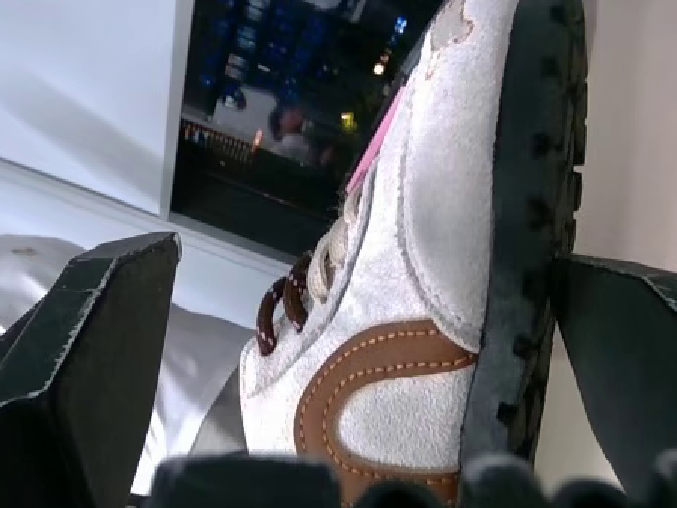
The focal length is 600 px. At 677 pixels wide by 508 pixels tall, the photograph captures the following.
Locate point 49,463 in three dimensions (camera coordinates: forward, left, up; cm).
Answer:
(6.1, 3.0, -2.2)

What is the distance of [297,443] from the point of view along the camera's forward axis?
116mm

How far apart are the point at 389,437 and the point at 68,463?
5.8 cm

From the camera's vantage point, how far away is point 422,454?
103 mm

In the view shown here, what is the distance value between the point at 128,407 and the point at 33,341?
0.062ft

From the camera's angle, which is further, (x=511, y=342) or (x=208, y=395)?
(x=208, y=395)

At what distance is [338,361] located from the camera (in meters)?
0.111

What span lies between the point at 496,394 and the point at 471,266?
21mm

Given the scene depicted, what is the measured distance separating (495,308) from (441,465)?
2.8 cm

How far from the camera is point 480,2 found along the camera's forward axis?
0.115 m

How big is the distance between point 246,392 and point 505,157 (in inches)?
3.18

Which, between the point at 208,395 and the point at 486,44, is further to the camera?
the point at 208,395

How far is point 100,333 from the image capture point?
68 mm

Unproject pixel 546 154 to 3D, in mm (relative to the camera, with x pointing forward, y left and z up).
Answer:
(101, -35, 17)

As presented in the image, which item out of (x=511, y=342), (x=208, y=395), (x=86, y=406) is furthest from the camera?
(x=208, y=395)

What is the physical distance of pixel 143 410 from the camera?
0.084 m

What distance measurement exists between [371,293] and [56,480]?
60 millimetres

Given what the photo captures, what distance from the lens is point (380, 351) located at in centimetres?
10.6

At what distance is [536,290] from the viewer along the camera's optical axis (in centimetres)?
9.9

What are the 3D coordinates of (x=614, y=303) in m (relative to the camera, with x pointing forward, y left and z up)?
(0.083, -0.037, -0.007)

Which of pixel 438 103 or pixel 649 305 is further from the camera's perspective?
pixel 438 103

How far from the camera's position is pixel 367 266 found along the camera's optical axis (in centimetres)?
10.9

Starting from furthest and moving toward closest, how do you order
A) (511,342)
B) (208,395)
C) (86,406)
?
(208,395)
(511,342)
(86,406)
